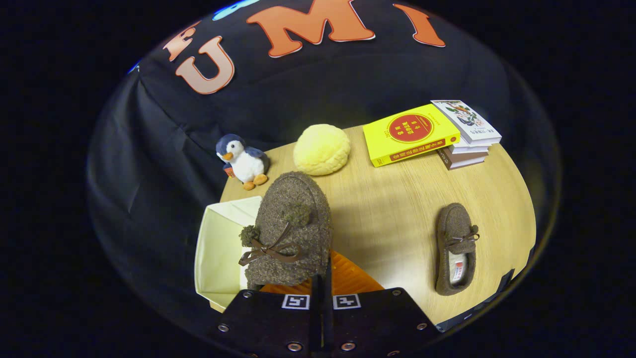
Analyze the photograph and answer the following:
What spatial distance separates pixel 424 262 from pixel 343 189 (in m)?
0.303

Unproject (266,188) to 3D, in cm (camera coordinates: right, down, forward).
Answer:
(-19.6, 1.2, 54.6)

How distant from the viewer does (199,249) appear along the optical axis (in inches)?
10.59

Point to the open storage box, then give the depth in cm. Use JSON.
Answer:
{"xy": [218, 248], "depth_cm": 32.3}

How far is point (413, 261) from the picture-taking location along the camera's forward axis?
10.88 inches

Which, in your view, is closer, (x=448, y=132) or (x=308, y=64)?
(x=448, y=132)

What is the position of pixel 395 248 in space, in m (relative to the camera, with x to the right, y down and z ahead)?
(0.161, 0.159, 0.310)

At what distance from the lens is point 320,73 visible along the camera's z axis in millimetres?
434

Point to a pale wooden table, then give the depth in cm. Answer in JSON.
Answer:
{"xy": [397, 214], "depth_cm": 35.3}

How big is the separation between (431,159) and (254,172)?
0.571 m

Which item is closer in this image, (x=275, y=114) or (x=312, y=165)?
(x=312, y=165)

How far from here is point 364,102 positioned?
0.523 meters

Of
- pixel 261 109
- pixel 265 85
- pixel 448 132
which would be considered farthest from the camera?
pixel 261 109

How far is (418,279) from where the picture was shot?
0.808 ft

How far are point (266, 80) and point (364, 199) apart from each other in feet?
1.920

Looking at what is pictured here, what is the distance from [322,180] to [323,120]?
319mm

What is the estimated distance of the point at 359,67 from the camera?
0.394 metres

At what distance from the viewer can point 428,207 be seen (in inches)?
13.03

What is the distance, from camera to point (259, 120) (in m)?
0.644
